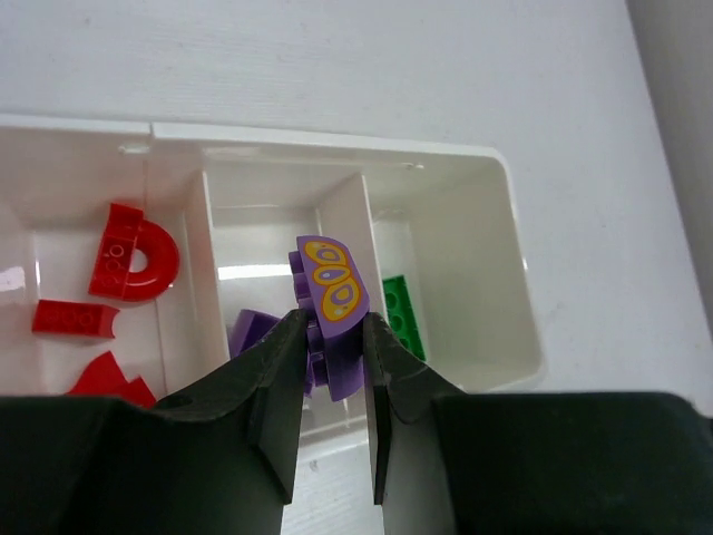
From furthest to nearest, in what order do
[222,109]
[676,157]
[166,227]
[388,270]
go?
[676,157] → [388,270] → [222,109] → [166,227]

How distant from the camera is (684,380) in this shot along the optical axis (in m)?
0.496

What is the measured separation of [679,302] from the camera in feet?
1.702

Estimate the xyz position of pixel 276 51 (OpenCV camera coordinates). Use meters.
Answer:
(-0.058, -0.155, 0.303)

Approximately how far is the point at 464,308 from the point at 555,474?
268mm

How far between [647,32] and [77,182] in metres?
0.733

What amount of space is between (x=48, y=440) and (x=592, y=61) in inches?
24.46

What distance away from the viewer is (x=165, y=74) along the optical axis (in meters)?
0.264

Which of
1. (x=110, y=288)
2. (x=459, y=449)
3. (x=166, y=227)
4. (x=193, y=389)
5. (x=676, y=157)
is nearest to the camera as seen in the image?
(x=459, y=449)

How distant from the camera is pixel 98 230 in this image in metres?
0.231

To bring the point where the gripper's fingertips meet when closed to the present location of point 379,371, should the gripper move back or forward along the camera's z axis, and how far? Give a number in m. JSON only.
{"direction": "back", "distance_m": 0.054}

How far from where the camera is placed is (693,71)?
1.870ft

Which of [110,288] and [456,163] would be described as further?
[456,163]

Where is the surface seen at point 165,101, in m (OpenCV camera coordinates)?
(-0.117, -0.104, 0.261)

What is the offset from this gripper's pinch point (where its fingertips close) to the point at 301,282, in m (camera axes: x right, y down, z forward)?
(-0.015, -0.013, 0.005)

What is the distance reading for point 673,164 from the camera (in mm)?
592

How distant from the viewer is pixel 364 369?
136 millimetres

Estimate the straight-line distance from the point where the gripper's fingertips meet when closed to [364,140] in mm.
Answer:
104

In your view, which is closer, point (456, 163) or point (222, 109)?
point (456, 163)

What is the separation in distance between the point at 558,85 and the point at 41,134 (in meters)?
0.479

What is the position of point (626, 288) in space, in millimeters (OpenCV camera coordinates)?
(290, 16, 469)

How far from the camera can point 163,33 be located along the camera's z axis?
26.7 cm

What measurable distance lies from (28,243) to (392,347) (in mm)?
204

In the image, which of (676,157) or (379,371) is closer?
(379,371)

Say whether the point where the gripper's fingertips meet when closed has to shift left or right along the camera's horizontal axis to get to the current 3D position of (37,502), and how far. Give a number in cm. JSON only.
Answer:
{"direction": "left", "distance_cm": 1.6}

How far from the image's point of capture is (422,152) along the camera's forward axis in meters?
0.229

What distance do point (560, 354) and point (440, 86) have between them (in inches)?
10.42
